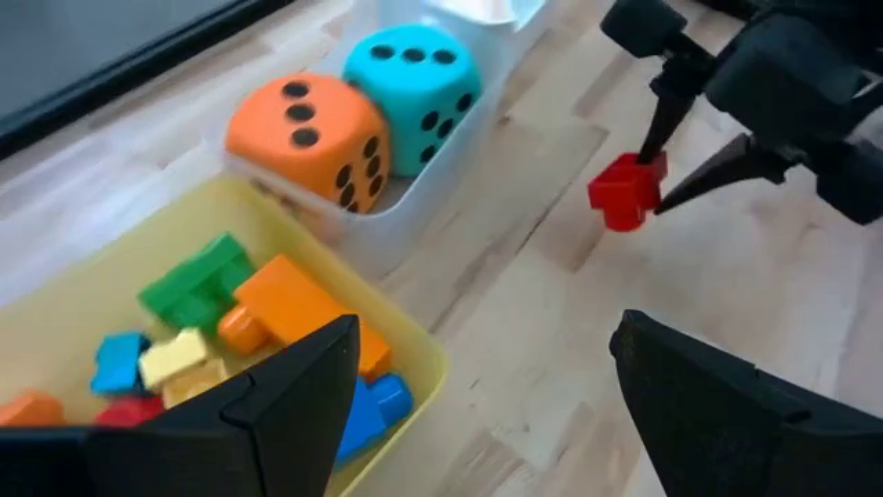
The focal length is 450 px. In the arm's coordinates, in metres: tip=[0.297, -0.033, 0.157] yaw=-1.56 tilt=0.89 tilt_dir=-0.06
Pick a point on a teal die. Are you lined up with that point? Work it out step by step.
Teal die: at (411, 68)
Where the gripper would land if lowered vertically: (436, 441)
Gap right in the image ≈ -0.026 m
Gap up in the image ≈ 0.222 m
Image right, in the arm's axes = (cos(yaw), sin(yaw)) = (cos(-1.56), sin(-1.56)) = (0.011, -1.000)
Image up, in the arm's axes = (-sin(yaw), cos(yaw)) = (1.000, 0.011)
Move = gap right × image right + gap up × image up = -0.026 × (0.011, -1.000) + 0.222 × (1.000, 0.011) = (0.222, 0.028) m
Target = tip + move = (0.297, -0.033) + (0.222, 0.028) = (0.519, -0.005) m
Length of the move = √(0.222² + 0.028²) = 0.224 m
Lined up (within 0.02 m)? 0.224 ≥ 0.02, so no
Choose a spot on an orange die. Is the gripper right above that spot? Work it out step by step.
Orange die: at (308, 130)
Where the gripper would land if lowered vertically: (436, 441)
Gap right in the image ≈ -0.084 m
Gap up in the image ≈ 0.159 m
Image right, in the arm's axes = (cos(yaw), sin(yaw)) = (cos(-1.56), sin(-1.56)) = (0.011, -1.000)
Image up, in the arm's axes = (-sin(yaw), cos(yaw)) = (1.000, 0.011)
Move = gap right × image right + gap up × image up = -0.084 × (0.011, -1.000) + 0.159 × (1.000, 0.011) = (0.158, 0.086) m
Target = tip + move = (0.297, -0.033) + (0.158, 0.086) = (0.455, 0.053) m
Length of the move = √(0.158² + 0.086²) = 0.180 m
Lined up (within 0.02 m)? 0.180 ≥ 0.02, so no
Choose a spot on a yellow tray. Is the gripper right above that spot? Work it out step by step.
Yellow tray: at (57, 323)
Where the gripper would land if lowered vertically: (436, 441)
Gap right in the image ≈ -0.218 m
Gap up in the image ≈ 0.054 m
Image right, in the arm's axes = (cos(yaw), sin(yaw)) = (cos(-1.56), sin(-1.56)) = (0.011, -1.000)
Image up, in the arm's axes = (-sin(yaw), cos(yaw)) = (1.000, 0.011)
Move = gap right × image right + gap up × image up = -0.218 × (0.011, -1.000) + 0.054 × (1.000, 0.011) = (0.052, 0.219) m
Target = tip + move = (0.297, -0.033) + (0.052, 0.219) = (0.349, 0.186) m
Length of the move = √(0.052² + 0.219²) = 0.225 m
Lined up (within 0.02 m)? 0.225 ≥ 0.02, so no
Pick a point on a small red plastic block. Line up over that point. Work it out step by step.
Small red plastic block: at (624, 188)
Where the gripper would land if lowered vertically: (436, 441)
Gap right in the image ≈ 0.116 m
Gap up in the image ≈ 0.145 m
Image right, in the arm's axes = (cos(yaw), sin(yaw)) = (cos(-1.56), sin(-1.56)) = (0.011, -1.000)
Image up, in the arm's axes = (-sin(yaw), cos(yaw)) = (1.000, 0.011)
Move = gap right × image right + gap up × image up = 0.116 × (0.011, -1.000) + 0.145 × (1.000, 0.011) = (0.146, -0.114) m
Target = tip + move = (0.297, -0.033) + (0.146, -0.114) = (0.443, -0.147) m
Length of the move = √(0.146² + (-0.114)²) = 0.185 m
Lined up before moving (within 0.02 m)? 0.185 ≥ 0.02, so no
